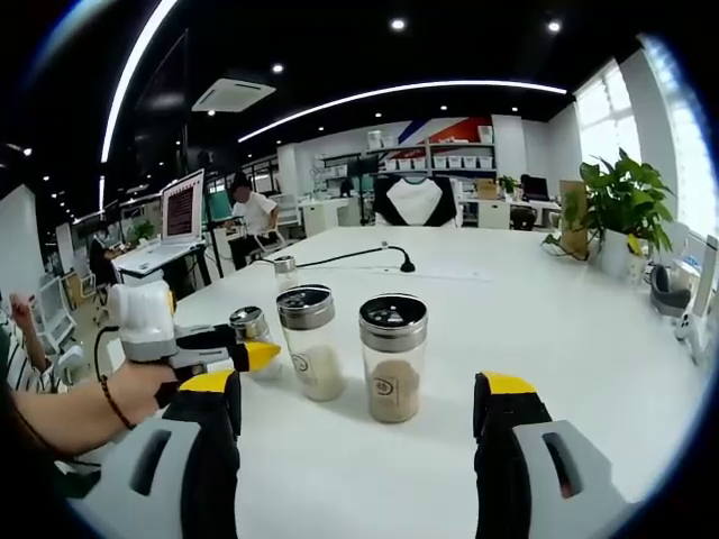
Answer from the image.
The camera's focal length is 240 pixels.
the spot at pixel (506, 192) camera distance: 2.466 meters
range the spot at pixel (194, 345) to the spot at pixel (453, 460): 0.296 meters
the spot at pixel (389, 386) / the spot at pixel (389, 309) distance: 0.066 meters
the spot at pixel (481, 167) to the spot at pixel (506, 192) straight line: 1.903 meters
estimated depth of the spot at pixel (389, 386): 0.176 meters
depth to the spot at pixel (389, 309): 0.178 meters
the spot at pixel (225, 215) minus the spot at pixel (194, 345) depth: 1.496 meters
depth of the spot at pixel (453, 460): 0.142 meters
